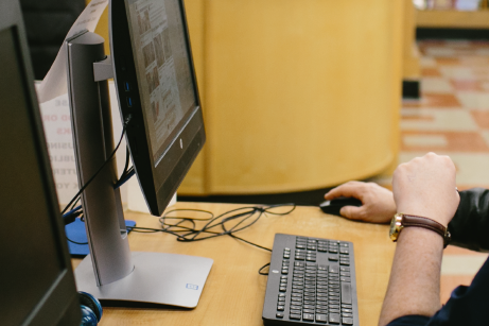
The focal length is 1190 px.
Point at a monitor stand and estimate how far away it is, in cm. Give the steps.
Location: (105, 201)
Edges: (67, 43), (149, 303)
Apparent size = √((149 - 67)² + (303 - 43)²) = 273 px
True size ≈ 42.1 cm
Distance from the camera = focal length × true size / apparent size = 1190 × 42.1 / 273 = 183.5 cm
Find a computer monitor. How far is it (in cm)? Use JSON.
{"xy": [143, 126], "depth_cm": 169.9}
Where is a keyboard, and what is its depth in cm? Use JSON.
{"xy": [310, 286], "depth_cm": 187.0}
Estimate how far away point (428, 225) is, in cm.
171.9
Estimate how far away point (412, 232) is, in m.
1.710
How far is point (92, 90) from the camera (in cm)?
177.2
